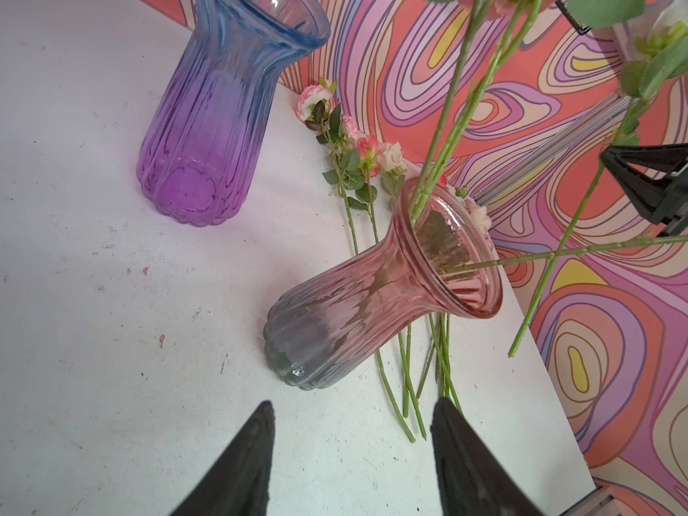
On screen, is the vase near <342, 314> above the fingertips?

yes

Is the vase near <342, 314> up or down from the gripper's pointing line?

down

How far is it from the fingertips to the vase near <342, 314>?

140 mm

